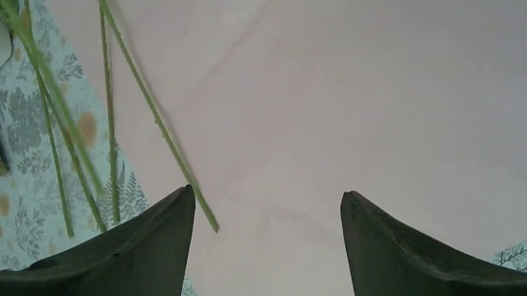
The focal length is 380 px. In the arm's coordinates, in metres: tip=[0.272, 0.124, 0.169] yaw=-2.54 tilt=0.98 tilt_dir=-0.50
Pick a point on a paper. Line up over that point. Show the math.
Paper: pixel (385, 59)
Spot straight below the gripper: (387, 169)
Gap right in the image ≈ -0.002 m
Gap up in the image ≈ 0.080 m
Image right, in the arm's axes = (cos(yaw), sin(yaw)) = (cos(-2.54), sin(-2.54)) = (-0.824, -0.566)
Image up, in the arm's axes = (-sin(yaw), cos(yaw)) = (0.566, -0.824)
Move = gap right · image right + gap up · image up = -0.002 · (-0.824, -0.566) + 0.080 · (0.566, -0.824) = (0.047, -0.065) m
Target = tip + move = (0.272, 0.124) + (0.047, -0.065) = (0.319, 0.059) m
Distance to move = √(0.047² + (-0.065)²) = 0.080 m
Lined up to begin with (within 0.02 m)? 0.080 ≥ 0.02, so no
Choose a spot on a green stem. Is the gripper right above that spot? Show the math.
Green stem: pixel (103, 6)
Spot straight below the gripper: (387, 169)
Gap right in the image ≈ -0.339 m
Gap up in the image ≈ 0.182 m
Image right, in the arm's axes = (cos(yaw), sin(yaw)) = (cos(-2.54), sin(-2.54)) = (-0.824, -0.566)
Image up, in the arm's axes = (-sin(yaw), cos(yaw)) = (0.566, -0.824)
Move = gap right · image right + gap up · image up = -0.339 · (-0.824, -0.566) + 0.182 · (0.566, -0.824) = (0.382, 0.042) m
Target = tip + move = (0.272, 0.124) + (0.382, 0.042) = (0.654, 0.166) m
Distance to move = √(0.382² + 0.042²) = 0.384 m
Lined up (within 0.02 m)? 0.384 ≥ 0.02, so no
